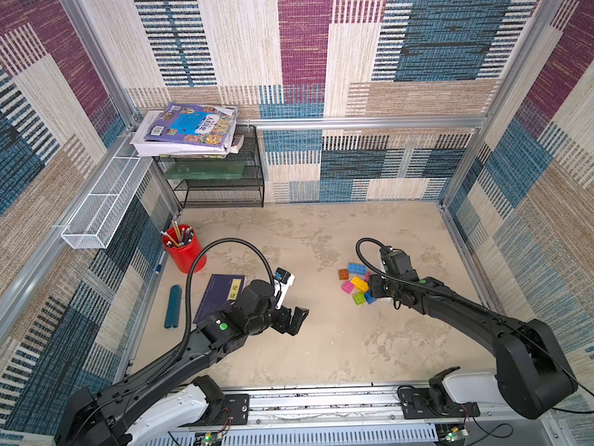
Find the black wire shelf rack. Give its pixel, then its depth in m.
(236, 178), 0.962 m
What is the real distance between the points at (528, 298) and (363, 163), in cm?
69.9
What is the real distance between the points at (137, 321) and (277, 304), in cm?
58.7
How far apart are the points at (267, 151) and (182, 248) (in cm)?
47.1
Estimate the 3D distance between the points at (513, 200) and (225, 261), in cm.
98.7
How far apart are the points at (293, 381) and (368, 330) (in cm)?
27.4
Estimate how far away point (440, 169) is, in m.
1.151
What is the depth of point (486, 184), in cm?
100.8
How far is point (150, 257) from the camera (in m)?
1.075
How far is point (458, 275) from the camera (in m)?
1.013
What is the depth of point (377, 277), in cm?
81.4
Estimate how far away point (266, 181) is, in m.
1.179
